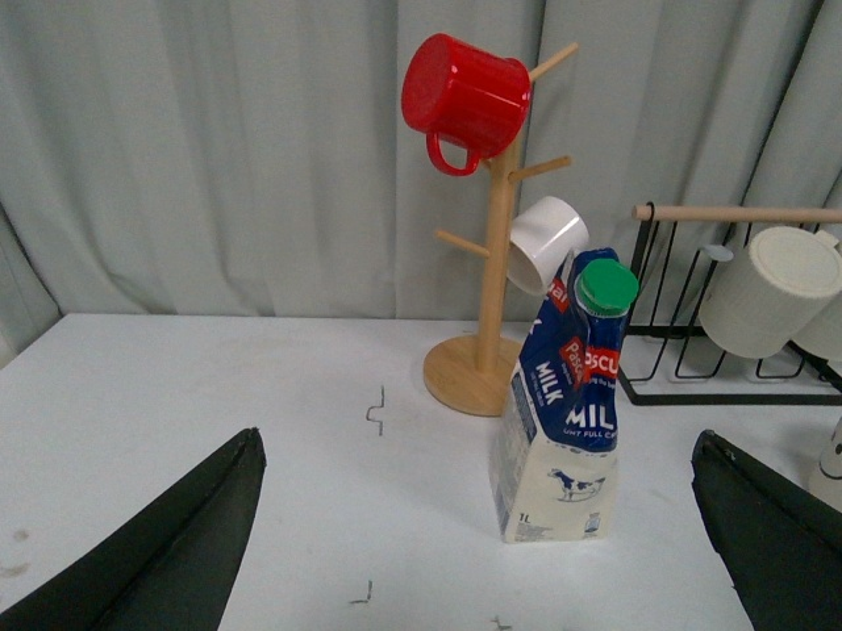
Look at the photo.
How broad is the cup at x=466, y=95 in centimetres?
8.9 centimeters
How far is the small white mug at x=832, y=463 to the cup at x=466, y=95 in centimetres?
38.2 centimeters
